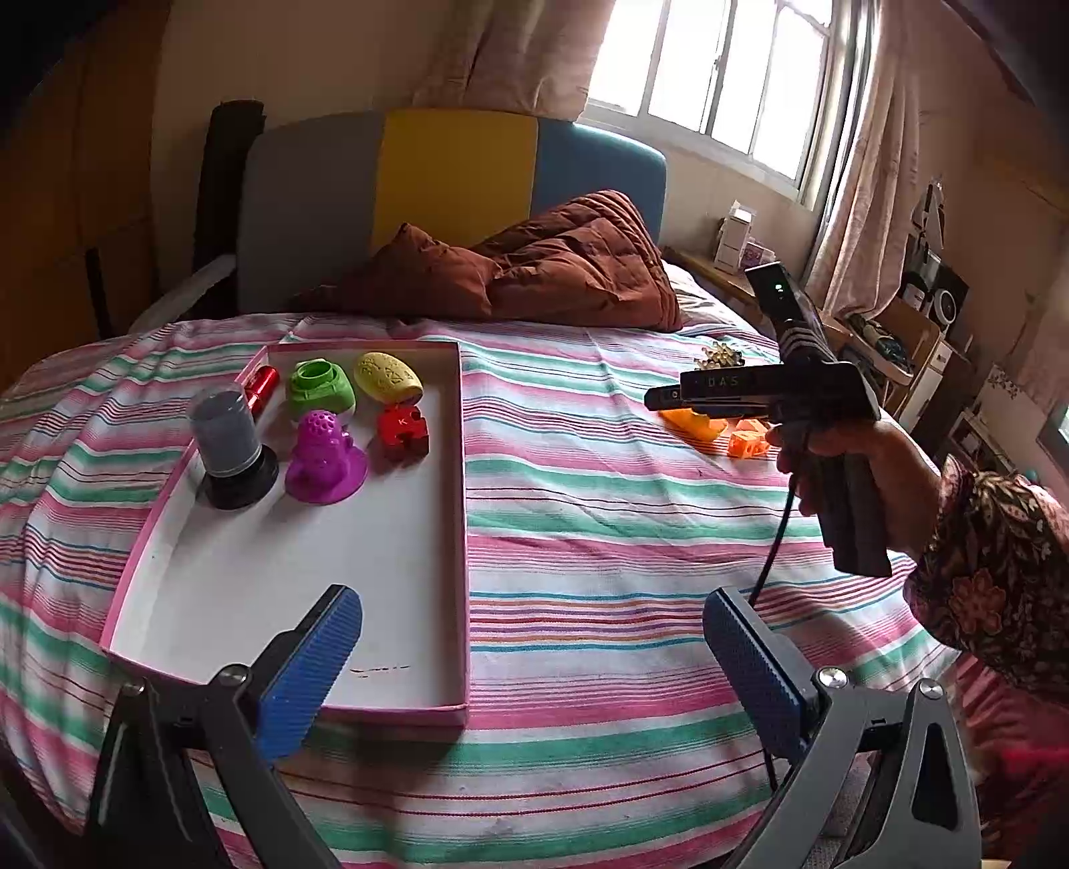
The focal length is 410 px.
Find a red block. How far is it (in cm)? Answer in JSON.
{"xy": [402, 426], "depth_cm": 26.9}
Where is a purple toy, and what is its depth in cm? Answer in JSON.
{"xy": [328, 466], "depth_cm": 22.7}
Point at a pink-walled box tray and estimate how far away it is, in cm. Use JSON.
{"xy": [209, 583], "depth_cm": 16.9}
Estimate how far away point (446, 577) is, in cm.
20.6
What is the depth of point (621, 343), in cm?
49.4
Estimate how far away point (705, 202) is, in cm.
117.1
